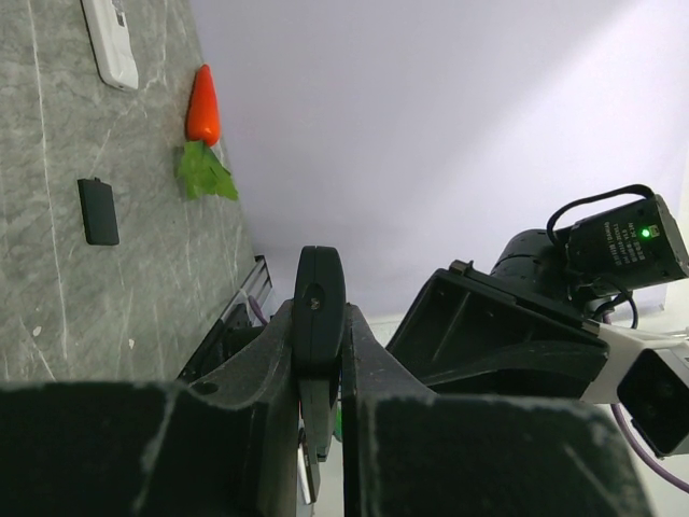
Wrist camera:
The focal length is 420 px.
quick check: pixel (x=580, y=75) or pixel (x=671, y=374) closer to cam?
Measured from the camera, the closer of pixel (x=580, y=75) and pixel (x=671, y=374) is pixel (x=671, y=374).
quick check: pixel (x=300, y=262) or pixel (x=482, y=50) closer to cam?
Measured from the camera, the closer of pixel (x=300, y=262) and pixel (x=482, y=50) is pixel (x=300, y=262).
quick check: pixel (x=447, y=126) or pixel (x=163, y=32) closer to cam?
Measured from the camera, the closer of pixel (x=447, y=126) and pixel (x=163, y=32) is pixel (x=163, y=32).
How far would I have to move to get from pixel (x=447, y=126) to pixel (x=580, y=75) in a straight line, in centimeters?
Between pixel (x=447, y=126) and pixel (x=580, y=75), the distance is 23.7 centimeters.
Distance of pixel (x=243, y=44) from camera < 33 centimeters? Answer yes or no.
No
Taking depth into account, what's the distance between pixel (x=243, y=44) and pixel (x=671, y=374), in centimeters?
The real-world distance between pixel (x=243, y=44) and pixel (x=671, y=374) is approximately 74.5 centimeters.
